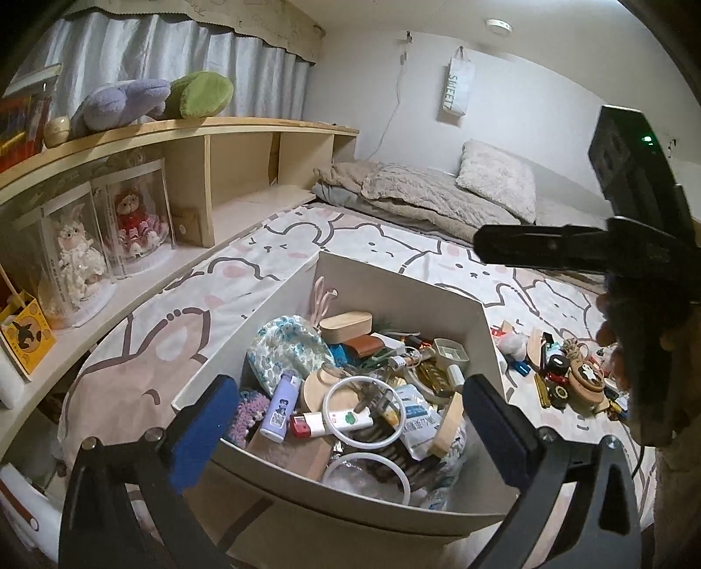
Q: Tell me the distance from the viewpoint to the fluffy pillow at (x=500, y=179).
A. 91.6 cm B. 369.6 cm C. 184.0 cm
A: A
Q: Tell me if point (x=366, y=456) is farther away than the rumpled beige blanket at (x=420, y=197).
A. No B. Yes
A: A
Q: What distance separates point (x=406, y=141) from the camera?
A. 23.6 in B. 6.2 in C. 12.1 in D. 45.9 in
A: D
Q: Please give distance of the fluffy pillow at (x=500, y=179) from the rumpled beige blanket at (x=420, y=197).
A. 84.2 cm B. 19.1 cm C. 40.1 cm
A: C
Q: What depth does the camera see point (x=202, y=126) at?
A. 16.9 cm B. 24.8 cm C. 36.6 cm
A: C
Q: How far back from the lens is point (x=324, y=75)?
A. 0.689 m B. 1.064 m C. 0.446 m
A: B
